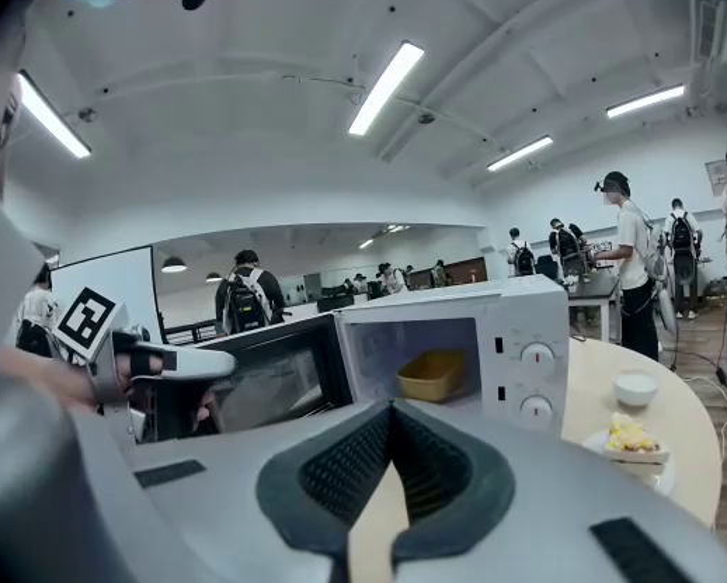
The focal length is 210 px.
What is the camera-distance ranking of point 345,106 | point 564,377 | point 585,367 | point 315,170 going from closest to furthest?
point 564,377, point 585,367, point 345,106, point 315,170

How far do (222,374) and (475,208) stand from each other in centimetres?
530.1

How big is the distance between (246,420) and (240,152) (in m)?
3.459

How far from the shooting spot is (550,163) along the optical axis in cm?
279.1

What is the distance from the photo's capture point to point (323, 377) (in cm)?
43.1

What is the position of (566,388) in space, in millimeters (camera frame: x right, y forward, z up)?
(236, 166, -116)

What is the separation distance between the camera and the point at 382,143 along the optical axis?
10.376ft

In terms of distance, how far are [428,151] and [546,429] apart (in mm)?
4296

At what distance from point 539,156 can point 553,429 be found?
4.908 meters

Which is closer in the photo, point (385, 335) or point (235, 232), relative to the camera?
point (385, 335)

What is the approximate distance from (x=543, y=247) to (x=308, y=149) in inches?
185.70

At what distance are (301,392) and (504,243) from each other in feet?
16.636

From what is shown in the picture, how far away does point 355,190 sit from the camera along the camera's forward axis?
3.274 metres

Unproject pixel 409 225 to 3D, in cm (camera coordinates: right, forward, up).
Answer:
(82.8, 376.6, 123.7)

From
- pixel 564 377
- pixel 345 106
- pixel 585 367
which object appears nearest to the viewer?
pixel 564 377

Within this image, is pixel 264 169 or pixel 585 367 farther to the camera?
pixel 264 169

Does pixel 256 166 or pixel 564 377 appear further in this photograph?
pixel 256 166

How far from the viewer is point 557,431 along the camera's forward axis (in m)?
0.171

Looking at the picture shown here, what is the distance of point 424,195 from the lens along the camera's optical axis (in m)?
3.824

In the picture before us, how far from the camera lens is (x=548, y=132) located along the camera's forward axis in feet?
7.508

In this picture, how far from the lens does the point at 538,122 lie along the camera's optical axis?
85.65 inches

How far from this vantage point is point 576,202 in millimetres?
2564

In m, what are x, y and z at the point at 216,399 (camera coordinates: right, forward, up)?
(-0.257, 0.310, -0.180)
